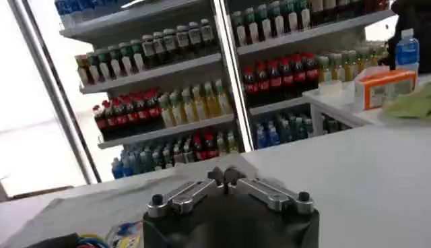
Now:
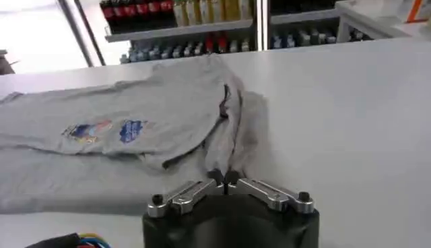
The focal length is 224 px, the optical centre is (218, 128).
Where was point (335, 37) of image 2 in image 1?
[311, 119]
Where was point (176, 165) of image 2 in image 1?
out of view
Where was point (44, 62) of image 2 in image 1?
[36, 172]
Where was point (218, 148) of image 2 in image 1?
out of view
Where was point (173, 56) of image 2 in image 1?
[163, 154]
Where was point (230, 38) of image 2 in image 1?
[216, 131]
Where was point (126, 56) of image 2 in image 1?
[118, 159]
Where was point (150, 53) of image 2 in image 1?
[141, 154]
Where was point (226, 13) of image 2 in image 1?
[209, 112]
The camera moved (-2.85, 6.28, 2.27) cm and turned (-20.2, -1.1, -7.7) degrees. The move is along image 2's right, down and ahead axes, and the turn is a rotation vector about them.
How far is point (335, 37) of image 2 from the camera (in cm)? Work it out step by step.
In image 1: (311, 119)
Lens distortion: small
With the camera's turn undone = (311, 119) rotated by (20.2, 1.1, 7.7) degrees = (329, 50)
Parallax in y = 50 - 37 = 13 px
Pixels from centre = 50 - 128 = -78 px
Depth = (focal length × move down - pixels from centre × move ahead) / parallax = (224 × 6.28 - (-78) × 2.27) / 13 = (1406.72 - (-177.06)) / 13 = 1583.78 / 13 = 121.8 cm
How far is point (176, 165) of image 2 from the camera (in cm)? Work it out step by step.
In image 1: out of view, so can't triangulate
Depth ≈ 25.6 cm
